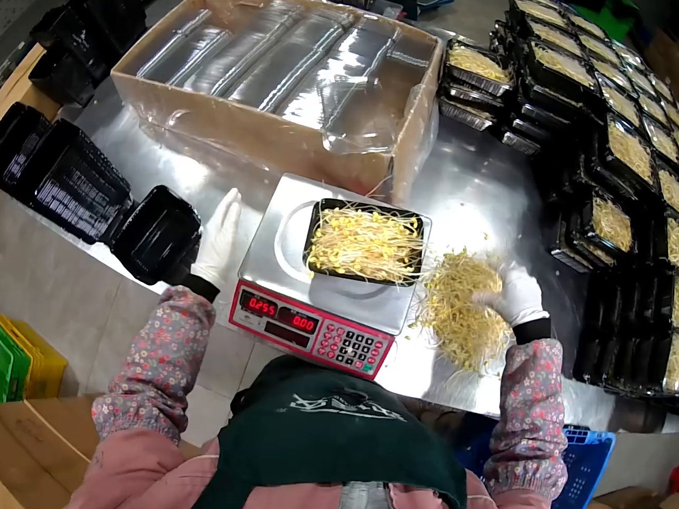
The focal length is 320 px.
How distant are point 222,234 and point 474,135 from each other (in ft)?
2.376

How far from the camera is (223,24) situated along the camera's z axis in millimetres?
766

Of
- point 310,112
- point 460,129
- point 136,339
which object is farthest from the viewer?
point 460,129

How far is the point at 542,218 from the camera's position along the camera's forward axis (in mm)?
729

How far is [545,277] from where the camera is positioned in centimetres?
67.5

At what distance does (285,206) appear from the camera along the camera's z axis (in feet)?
1.862

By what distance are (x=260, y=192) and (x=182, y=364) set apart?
0.464m

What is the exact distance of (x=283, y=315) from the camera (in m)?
0.567

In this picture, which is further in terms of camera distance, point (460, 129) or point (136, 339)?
point (460, 129)

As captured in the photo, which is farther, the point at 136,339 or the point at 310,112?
the point at 310,112

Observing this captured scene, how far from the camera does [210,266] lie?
1.333 ft

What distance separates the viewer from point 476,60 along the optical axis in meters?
0.602

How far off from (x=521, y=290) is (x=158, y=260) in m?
0.683

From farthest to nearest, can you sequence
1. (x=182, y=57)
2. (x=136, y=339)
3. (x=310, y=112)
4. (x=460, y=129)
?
1. (x=460, y=129)
2. (x=182, y=57)
3. (x=310, y=112)
4. (x=136, y=339)

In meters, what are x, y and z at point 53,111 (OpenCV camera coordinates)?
(-1.031, -0.524, 0.741)

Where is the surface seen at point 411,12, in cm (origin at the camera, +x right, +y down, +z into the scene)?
(32.7, -94.0, 98.7)

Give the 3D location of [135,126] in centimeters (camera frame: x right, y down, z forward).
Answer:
(-59.0, -37.6, 75.5)

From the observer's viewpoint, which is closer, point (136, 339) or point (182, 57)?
point (136, 339)

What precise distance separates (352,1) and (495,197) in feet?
2.254

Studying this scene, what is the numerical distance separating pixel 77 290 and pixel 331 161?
65.60 inches

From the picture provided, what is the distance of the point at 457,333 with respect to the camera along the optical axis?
622 mm

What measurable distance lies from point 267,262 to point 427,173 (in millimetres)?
456

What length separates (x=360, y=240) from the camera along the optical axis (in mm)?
482
